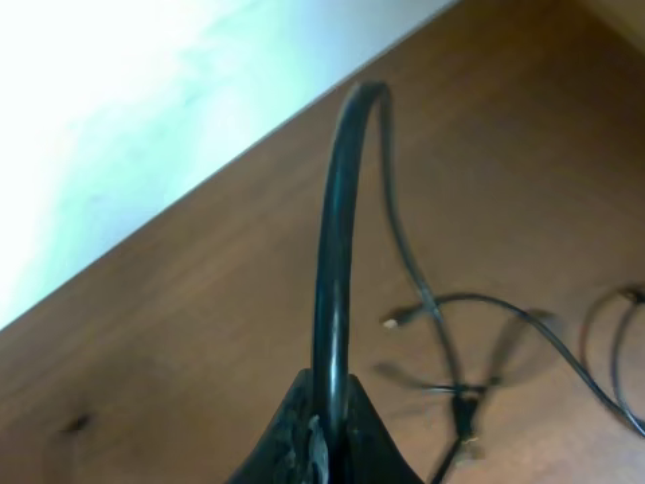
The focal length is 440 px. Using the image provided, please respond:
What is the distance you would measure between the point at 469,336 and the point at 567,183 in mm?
204

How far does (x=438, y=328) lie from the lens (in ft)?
1.599

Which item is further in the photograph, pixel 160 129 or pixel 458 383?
pixel 160 129

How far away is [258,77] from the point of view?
542 mm

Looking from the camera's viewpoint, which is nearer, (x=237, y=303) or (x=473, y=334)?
(x=473, y=334)

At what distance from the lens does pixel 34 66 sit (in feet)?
1.350

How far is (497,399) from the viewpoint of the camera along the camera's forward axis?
1.471 ft

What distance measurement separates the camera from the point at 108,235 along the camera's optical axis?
0.653 meters

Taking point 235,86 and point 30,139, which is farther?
point 235,86

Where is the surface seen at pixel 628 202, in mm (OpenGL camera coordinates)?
(326, 42, -453)

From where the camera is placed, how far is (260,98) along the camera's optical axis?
0.572m

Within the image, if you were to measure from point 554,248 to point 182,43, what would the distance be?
45.4cm

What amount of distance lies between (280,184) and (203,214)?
12.6cm

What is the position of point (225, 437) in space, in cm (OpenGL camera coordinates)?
(-12.1, -24.2, -54.2)

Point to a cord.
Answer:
(335, 230)

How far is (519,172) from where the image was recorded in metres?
0.501

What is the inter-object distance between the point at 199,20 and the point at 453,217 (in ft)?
1.151

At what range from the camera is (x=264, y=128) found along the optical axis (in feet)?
2.041
